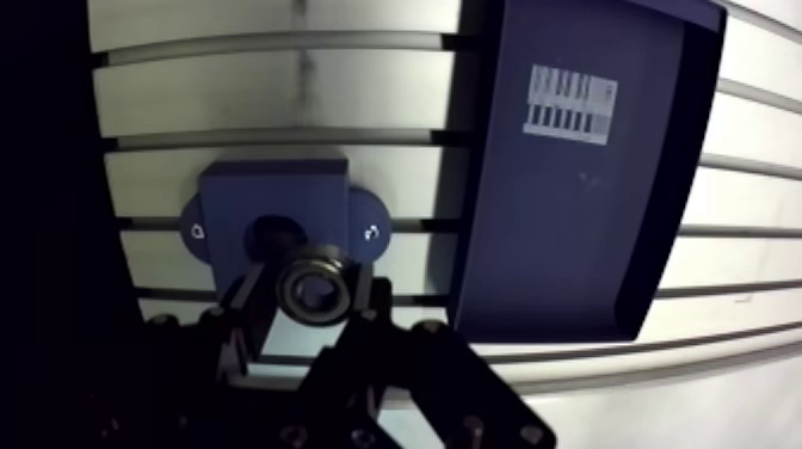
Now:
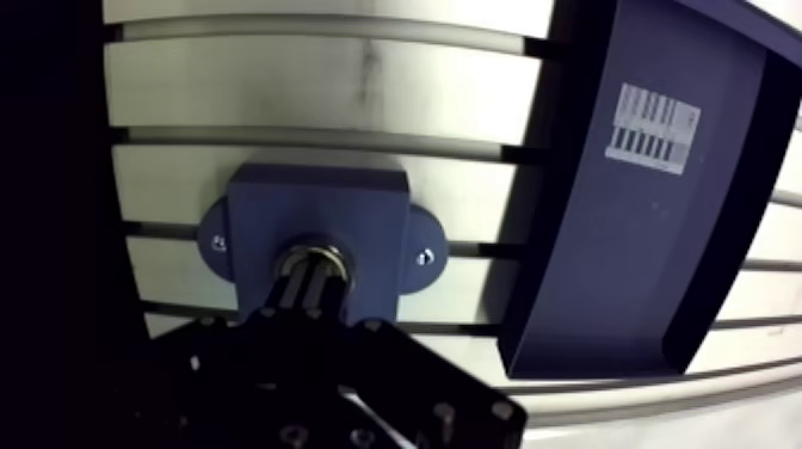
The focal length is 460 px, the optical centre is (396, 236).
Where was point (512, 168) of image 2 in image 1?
[438, 150]
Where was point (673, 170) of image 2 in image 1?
[597, 140]
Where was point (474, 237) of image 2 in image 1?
[413, 213]
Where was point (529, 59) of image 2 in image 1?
[442, 53]
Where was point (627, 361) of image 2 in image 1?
[577, 327]
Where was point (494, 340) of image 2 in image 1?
[443, 310]
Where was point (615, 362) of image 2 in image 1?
[564, 328]
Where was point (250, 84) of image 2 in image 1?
[211, 95]
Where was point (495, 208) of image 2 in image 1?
[428, 186]
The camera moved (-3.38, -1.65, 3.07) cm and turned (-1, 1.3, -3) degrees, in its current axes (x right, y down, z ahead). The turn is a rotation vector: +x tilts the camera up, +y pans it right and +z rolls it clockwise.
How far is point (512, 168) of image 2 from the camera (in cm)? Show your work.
In image 1: (438, 150)
Lens distortion: small
Without the rotation = (438, 150) rotated by (1, -1.3, 3) degrees = (432, 144)
Shift in x = 432 - 512 = -80 px
Pixels from centre = 432 - 396 = 36 px
Depth = (focal length * move right - pixels from centre * move ahead) / shift = (460 * (-3.38) - 36 * 3.07) / (-80) = (-1554.8 - 110.52) / (-80) = -1665.32 / (-80) = 20.8 cm
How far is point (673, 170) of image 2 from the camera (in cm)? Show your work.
In image 1: (597, 140)
Lens distortion: too large to triangulate
Depth by eye: about 19.9 cm
